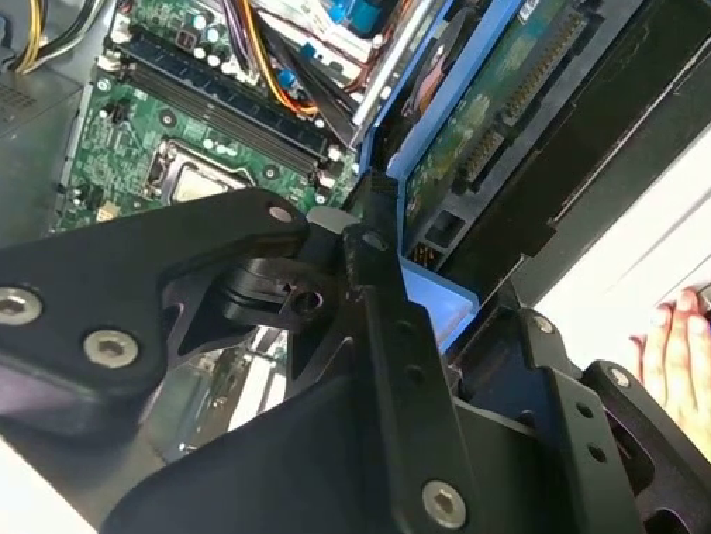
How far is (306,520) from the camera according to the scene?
0.07 m

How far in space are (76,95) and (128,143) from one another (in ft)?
0.14

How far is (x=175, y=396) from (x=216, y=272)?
0.36 meters

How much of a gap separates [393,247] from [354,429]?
51 mm

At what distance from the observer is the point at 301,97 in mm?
336

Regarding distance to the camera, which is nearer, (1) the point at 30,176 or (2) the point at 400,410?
(2) the point at 400,410

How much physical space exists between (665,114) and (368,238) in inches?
5.18

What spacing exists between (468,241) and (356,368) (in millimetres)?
78

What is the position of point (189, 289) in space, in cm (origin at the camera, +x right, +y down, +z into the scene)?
(-2.7, 0.4, 9.4)

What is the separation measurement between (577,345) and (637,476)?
0.40 m

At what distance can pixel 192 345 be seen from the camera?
107 millimetres

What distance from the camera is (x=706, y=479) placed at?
0.314 feet

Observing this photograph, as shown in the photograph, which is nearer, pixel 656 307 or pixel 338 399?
pixel 338 399

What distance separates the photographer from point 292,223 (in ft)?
0.38

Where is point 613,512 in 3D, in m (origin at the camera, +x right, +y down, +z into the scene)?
(0.036, 0.035, 0.077)

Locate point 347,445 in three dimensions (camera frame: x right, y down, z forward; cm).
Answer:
(-0.1, 2.5, 7.8)

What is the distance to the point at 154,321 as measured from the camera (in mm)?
76

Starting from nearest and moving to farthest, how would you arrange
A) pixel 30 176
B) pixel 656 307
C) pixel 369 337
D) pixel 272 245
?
1. pixel 369 337
2. pixel 272 245
3. pixel 30 176
4. pixel 656 307

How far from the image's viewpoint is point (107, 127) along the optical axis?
39.1 cm

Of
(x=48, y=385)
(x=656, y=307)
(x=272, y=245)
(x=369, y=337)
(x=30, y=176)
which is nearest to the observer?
(x=48, y=385)

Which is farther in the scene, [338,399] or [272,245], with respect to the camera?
[272,245]

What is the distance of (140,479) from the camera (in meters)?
0.07

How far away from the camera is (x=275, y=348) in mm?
497
